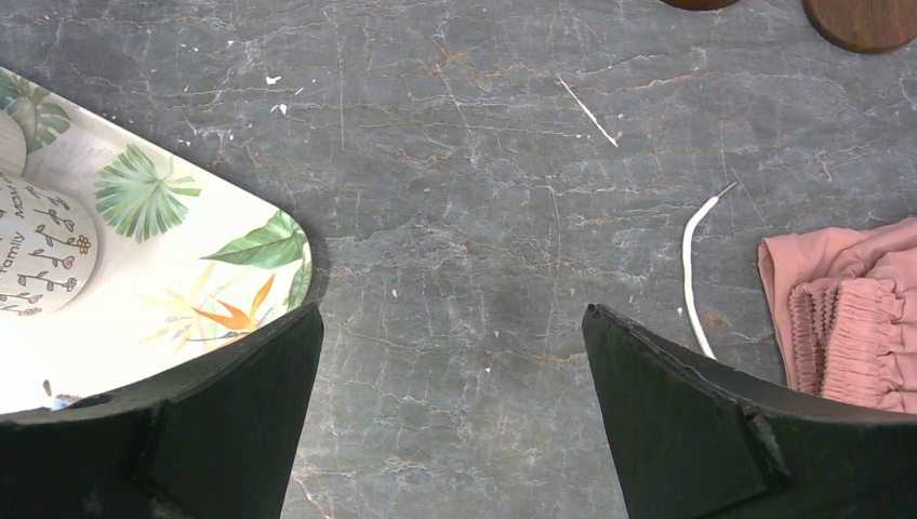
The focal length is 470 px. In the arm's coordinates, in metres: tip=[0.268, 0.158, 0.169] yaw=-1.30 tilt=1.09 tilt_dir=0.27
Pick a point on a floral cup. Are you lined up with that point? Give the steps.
Floral cup: pixel (49, 238)
Going straight down, the gripper lands at: (457, 337)
Error right in the image ≈ -0.237 m
Error up in the image ≈ 0.054 m
Image right, in the arm's axes = (cos(yaw), sin(yaw)) = (cos(-1.30), sin(-1.30)) = (0.267, -0.964)
Image up, in the arm's axes = (-sin(yaw), cos(yaw)) = (0.964, 0.267)
Move = error right × image right + error up × image up = -0.237 × (0.267, -0.964) + 0.054 × (0.964, 0.267) = (-0.011, 0.243) m
New position = tip + move = (0.268, 0.158) + (-0.011, 0.243) = (0.257, 0.401) m
Length of the move = √((-0.011)² + 0.243²) = 0.243 m
Lined up (within 0.02 m)? 0.243 ≥ 0.02, so no
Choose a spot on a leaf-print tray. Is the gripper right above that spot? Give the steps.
Leaf-print tray: pixel (201, 273)
Going straight down, the gripper lands at: (457, 337)
Error right in the image ≈ -0.171 m
Error up in the image ≈ 0.042 m
Image right, in the arm's axes = (cos(yaw), sin(yaw)) = (cos(-1.30), sin(-1.30)) = (0.267, -0.964)
Image up, in the arm's axes = (-sin(yaw), cos(yaw)) = (0.964, 0.267)
Move = error right × image right + error up × image up = -0.171 × (0.267, -0.964) + 0.042 × (0.964, 0.267) = (-0.005, 0.176) m
New position = tip + move = (0.268, 0.158) + (-0.005, 0.176) = (0.263, 0.334) m
Length of the move = √((-0.005)² + 0.176²) = 0.176 m
Lined up (within 0.02 m)? 0.176 ≥ 0.02, so no
